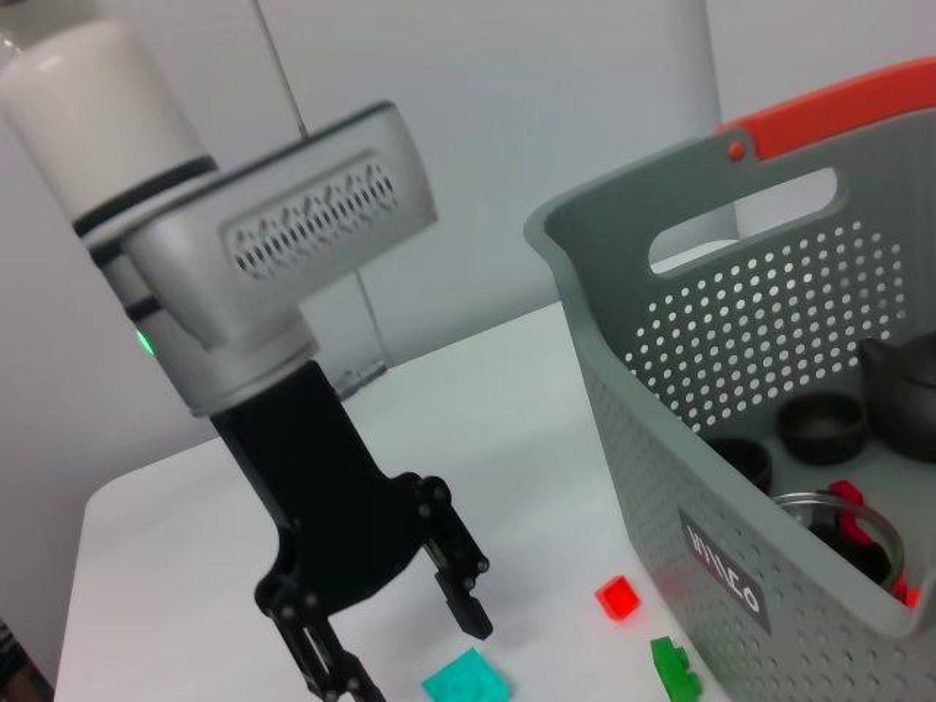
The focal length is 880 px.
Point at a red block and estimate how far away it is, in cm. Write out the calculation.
Position in the image: (616, 595)
Edges: (608, 583), (629, 614)
Span in pixels = sqrt((629 - 608)**2 + (614 - 583)**2) = 37 px
Actual span ~ 1.8 cm
Distance from the camera = focal length * actual span / span in pixels = 880 * 1.8 / 37 = 42.8 cm
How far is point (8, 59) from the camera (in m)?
0.294
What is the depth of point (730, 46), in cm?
72.1
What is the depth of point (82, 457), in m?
0.748
